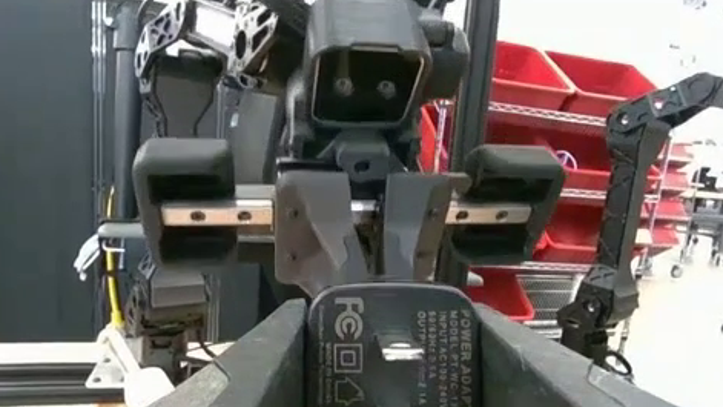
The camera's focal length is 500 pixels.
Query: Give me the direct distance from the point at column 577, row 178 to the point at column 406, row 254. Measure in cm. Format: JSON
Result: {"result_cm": 237.6}
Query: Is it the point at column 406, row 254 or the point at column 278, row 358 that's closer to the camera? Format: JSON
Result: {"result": "point at column 278, row 358"}
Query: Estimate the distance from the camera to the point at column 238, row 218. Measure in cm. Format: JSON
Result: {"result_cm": 21.7}
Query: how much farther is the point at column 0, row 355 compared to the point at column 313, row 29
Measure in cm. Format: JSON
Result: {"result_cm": 43.3}
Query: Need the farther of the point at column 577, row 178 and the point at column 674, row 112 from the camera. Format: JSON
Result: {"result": "point at column 577, row 178"}
